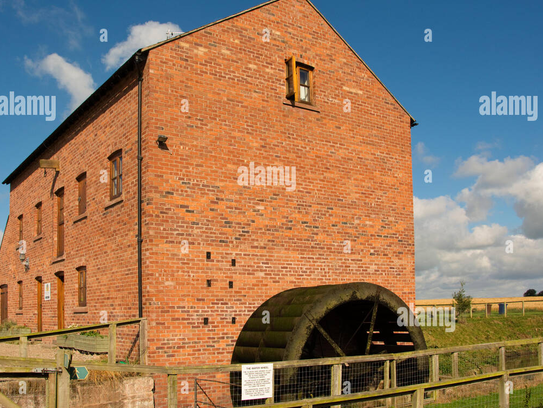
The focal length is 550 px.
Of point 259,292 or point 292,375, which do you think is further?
point 259,292

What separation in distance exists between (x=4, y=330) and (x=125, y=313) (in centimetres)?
1152

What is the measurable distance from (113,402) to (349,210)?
7286 mm

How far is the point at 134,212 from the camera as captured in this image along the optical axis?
440 inches

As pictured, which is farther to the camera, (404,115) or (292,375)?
(404,115)

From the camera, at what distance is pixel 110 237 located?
12.3 m

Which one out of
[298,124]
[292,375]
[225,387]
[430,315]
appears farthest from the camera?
[430,315]

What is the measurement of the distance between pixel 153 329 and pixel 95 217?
4.28 m

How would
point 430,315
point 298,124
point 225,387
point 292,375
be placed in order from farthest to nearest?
point 430,315, point 298,124, point 225,387, point 292,375

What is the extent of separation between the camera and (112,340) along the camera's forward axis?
988 cm

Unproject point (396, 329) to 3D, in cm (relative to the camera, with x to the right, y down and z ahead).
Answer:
(278, 279, 1218)

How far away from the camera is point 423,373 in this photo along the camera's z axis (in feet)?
35.2

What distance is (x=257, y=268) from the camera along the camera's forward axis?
38.9 feet

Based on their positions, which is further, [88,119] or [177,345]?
[88,119]

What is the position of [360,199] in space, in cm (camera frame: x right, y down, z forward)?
(227, -11, 1396)

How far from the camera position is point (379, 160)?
14.5m

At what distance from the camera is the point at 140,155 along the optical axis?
36.3 feet

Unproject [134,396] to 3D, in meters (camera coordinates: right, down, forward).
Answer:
(-2.33, 3.26, 9.24)

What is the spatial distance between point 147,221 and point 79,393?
3.49m

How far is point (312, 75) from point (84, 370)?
9.81 metres

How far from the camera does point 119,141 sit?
482 inches

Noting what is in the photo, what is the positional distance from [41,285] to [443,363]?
13355mm

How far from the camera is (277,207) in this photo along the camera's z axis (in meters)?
12.4
